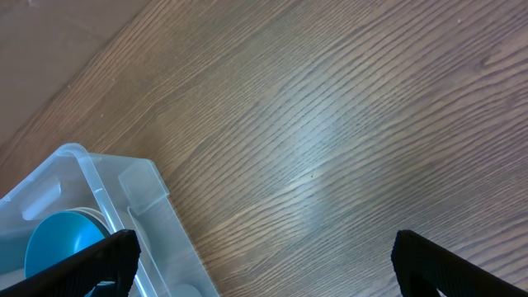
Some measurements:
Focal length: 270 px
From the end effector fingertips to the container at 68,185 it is three hundred eighty-eight millimetres.
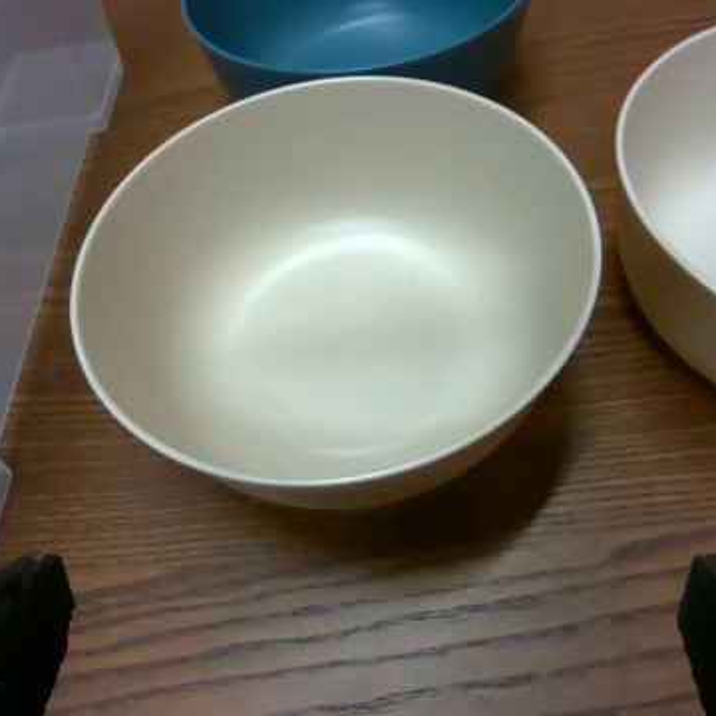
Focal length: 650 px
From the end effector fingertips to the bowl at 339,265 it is one hundred ninety-seven millimetres.
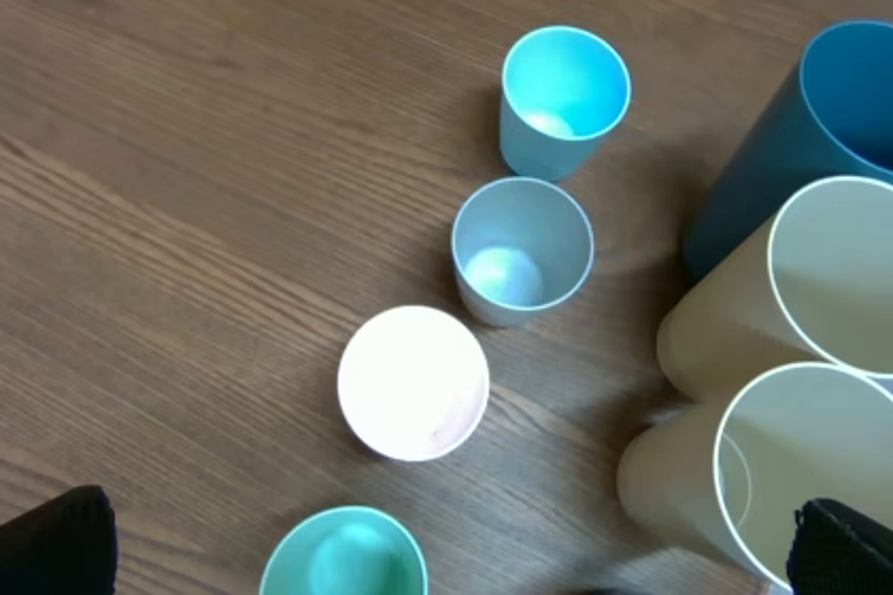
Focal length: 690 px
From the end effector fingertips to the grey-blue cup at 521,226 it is three hundred thirty-eight millimetres.
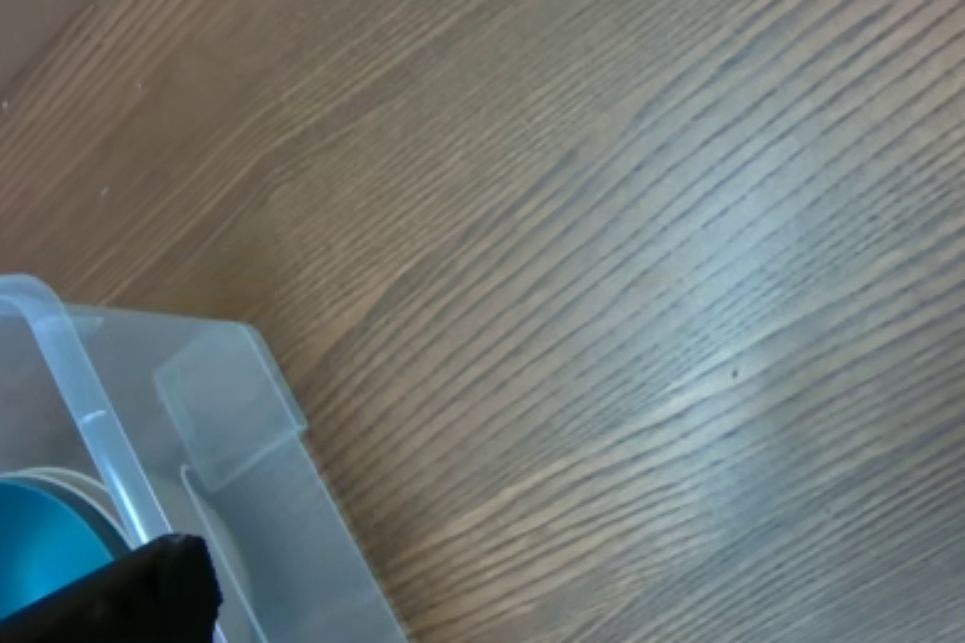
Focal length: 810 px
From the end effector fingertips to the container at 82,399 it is two hundred seventy-eight millimetres.
